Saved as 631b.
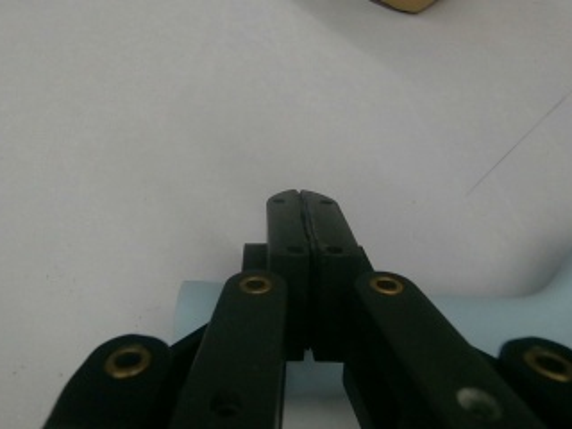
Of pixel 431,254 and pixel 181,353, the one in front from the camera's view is pixel 181,353.
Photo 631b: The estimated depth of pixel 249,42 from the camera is 18.1 centimeters.
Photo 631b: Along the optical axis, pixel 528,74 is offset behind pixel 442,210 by 3.9 centimeters.
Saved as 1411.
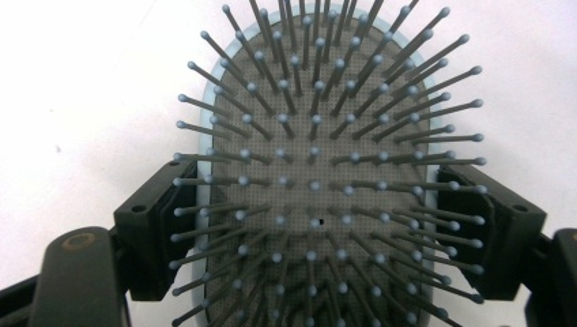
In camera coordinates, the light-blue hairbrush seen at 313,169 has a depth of 7.7 centimeters.
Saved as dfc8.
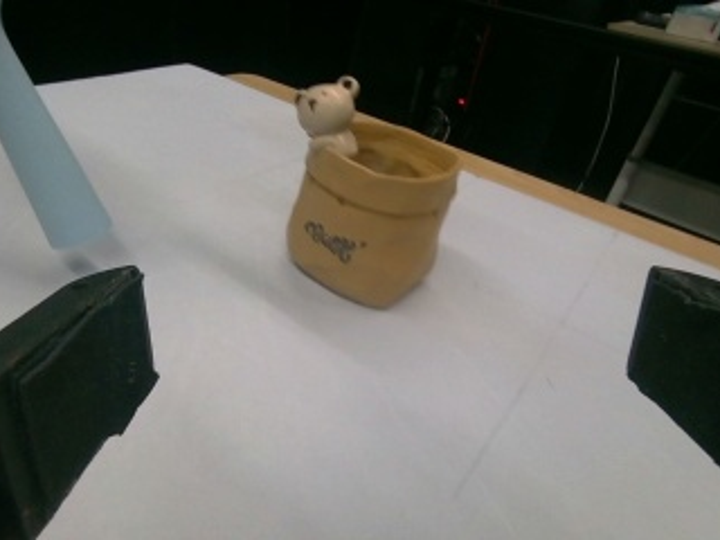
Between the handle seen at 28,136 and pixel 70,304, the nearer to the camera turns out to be pixel 70,304.
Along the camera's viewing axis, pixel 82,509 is 15.7 centimeters out.
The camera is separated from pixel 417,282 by 27.2 centimeters.
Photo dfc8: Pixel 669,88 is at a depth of 136.2 centimeters.
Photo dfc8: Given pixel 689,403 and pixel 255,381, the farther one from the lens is pixel 255,381.
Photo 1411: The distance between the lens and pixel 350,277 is 7.7 centimeters.
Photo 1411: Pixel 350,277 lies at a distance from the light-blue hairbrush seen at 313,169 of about 3.0 centimeters.
